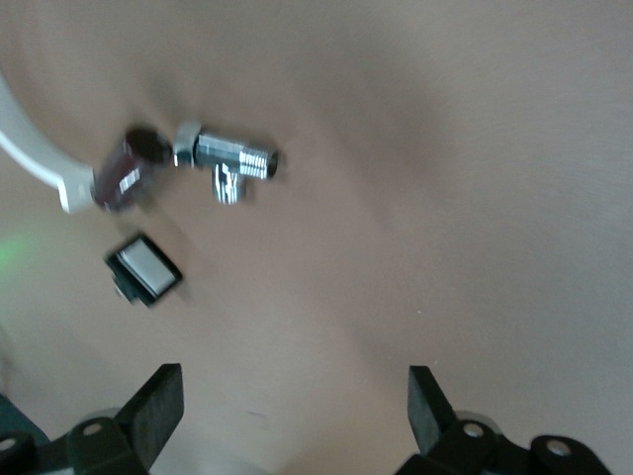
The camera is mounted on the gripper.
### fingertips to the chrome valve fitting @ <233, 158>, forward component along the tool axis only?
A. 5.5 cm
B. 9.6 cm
A

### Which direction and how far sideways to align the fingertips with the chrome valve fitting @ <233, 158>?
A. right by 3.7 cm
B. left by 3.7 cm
B

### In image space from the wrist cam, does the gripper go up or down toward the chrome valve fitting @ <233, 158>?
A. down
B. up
B

